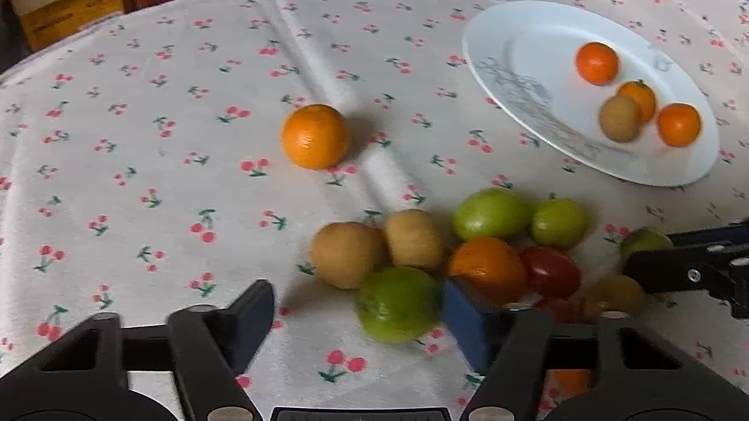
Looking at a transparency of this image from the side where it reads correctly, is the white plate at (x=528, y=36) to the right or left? Right
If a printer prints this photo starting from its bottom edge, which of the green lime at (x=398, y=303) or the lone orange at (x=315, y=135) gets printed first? The green lime
